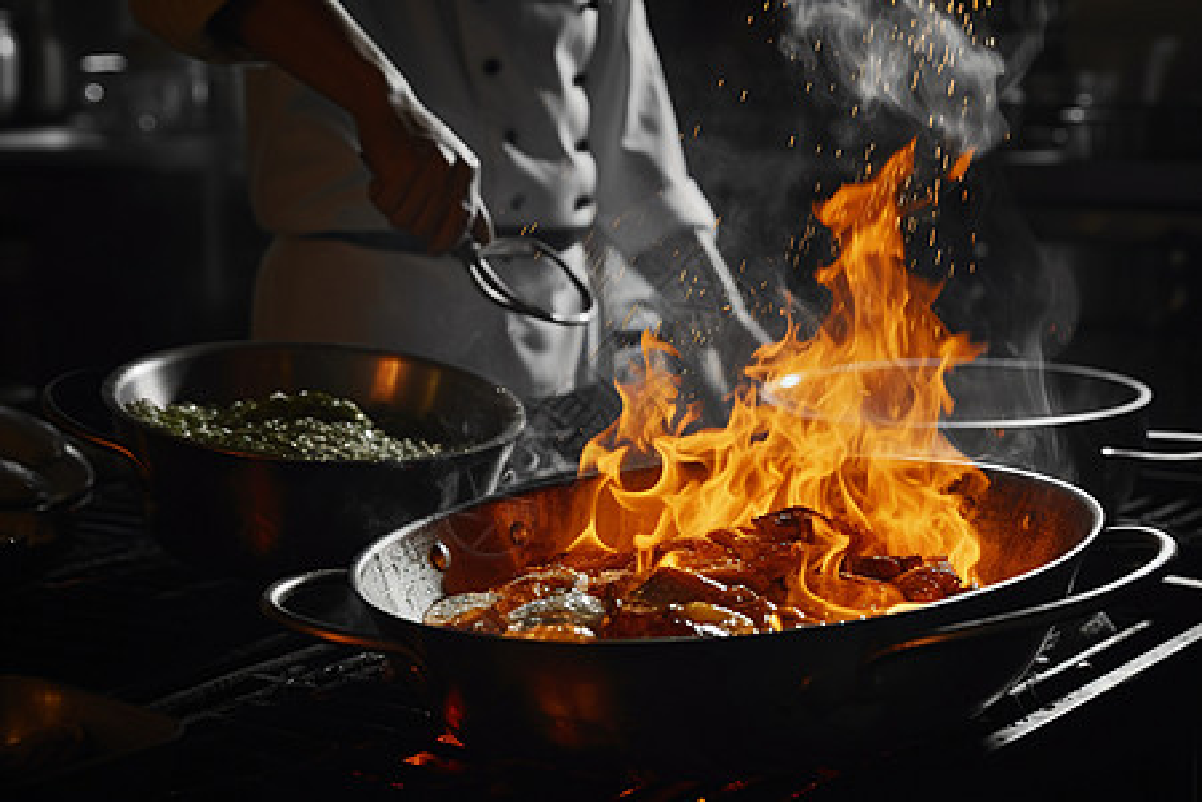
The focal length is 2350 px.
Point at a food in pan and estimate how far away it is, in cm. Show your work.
Location: (698, 589)
Opposite edges: (426, 616), (949, 568)
Apparent size = √((949 - 426)² + (616 - 568)²) = 525 px
True size ≈ 28.7 cm
Depth = focal length × true size / apparent size = 2350 × 28.7 / 525 = 128.5 cm
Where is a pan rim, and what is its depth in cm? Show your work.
Location: (1024, 364)
Opposite edges: (770, 388), (1149, 399)
Apparent size = √((1149 - 770)² + (399 - 388)²) = 379 px
True size ≈ 25.2 cm
Depth = focal length × true size / apparent size = 2350 × 25.2 / 379 = 156.3 cm
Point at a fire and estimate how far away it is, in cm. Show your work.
Location: (813, 423)
Opposite edges: (642, 568), (962, 172)
Apparent size = √((962 - 642)² + (568 - 172)²) = 509 px
True size ≈ 32.3 cm
Depth = focal length × true size / apparent size = 2350 × 32.3 / 509 = 149.1 cm
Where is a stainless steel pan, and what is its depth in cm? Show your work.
Location: (714, 677)
Opposite edges: (281, 621), (1171, 557)
Apparent size = √((1171 - 281)² + (621 - 557)²) = 892 px
True size ≈ 43.8 cm
Depth = focal length × true size / apparent size = 2350 × 43.8 / 892 = 115.4 cm
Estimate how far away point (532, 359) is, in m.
2.114
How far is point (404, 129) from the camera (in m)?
1.623
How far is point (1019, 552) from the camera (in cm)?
135.9
